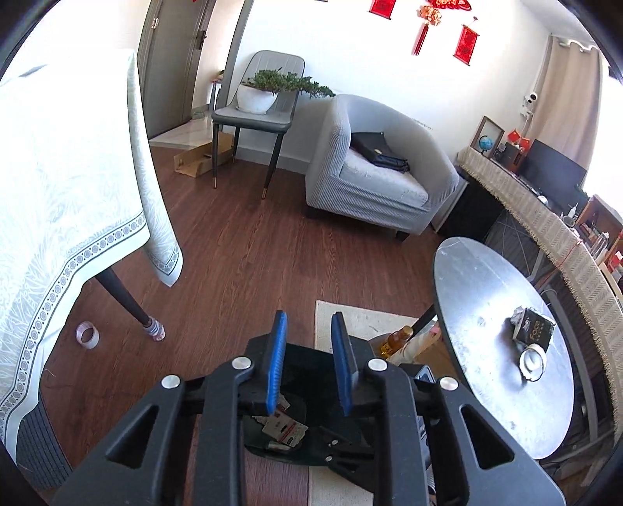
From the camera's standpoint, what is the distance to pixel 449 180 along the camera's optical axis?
0.981 metres

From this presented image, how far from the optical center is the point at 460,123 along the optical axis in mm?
1272

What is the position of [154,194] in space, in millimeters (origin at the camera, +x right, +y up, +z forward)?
(-242, 99, 308)

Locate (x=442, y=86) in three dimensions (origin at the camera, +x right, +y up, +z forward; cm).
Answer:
(90.0, 116.2, 112.0)

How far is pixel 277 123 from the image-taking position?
40.14 inches

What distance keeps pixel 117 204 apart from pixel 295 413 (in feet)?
2.059

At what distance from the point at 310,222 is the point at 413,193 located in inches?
21.54

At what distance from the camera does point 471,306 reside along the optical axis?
28.2cm

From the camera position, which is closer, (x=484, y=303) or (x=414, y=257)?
(x=484, y=303)

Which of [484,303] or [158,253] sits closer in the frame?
[484,303]

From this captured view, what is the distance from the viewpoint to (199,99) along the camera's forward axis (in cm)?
206.2

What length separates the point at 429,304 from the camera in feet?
3.404

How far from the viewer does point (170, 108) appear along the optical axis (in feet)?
5.538

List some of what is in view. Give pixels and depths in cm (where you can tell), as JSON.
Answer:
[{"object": "tablecloth-covered table", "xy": [58, 195]}, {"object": "round grey table", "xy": [487, 311], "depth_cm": 28.5}, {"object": "black carton", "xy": [534, 329]}, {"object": "armchair", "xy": [374, 171], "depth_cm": 103.8}, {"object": "chair", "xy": [257, 117], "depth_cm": 103.4}]

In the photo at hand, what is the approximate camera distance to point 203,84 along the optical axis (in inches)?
76.78

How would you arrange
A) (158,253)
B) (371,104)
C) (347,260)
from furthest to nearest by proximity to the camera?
(371,104) > (347,260) > (158,253)

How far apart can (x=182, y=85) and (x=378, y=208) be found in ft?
7.287

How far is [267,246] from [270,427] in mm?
723
